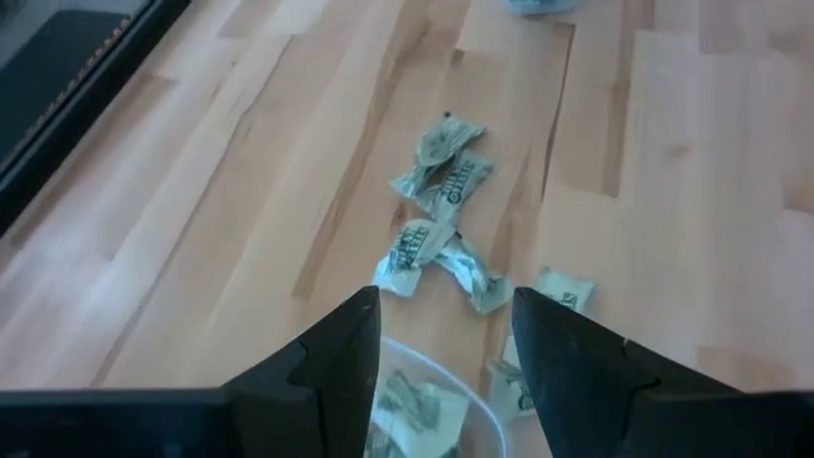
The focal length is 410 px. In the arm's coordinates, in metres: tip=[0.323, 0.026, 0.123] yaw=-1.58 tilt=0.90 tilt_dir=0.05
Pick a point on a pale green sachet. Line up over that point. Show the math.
Pale green sachet: at (422, 237)
Spot straight below the gripper: (451, 391)
Gap right in the image ≈ -0.012 m
Gap up in the image ≈ 0.080 m
Image right, in the arm's axes = (cos(yaw), sin(yaw)) = (cos(-1.58), sin(-1.58)) = (-0.009, -1.000)
Image up, in the arm's axes = (-sin(yaw), cos(yaw)) = (1.000, -0.009)
Move = gap right × image right + gap up × image up = -0.012 × (-0.009, -1.000) + 0.080 × (1.000, -0.009) = (0.080, 0.011) m
Goal = tip + move = (0.323, 0.026) + (0.080, 0.011) = (0.403, 0.037) m
Length of the move = √(0.080² + 0.011²) = 0.081 m
Lined up before moving (within 0.02 m)? 0.081 ≥ 0.02, so no
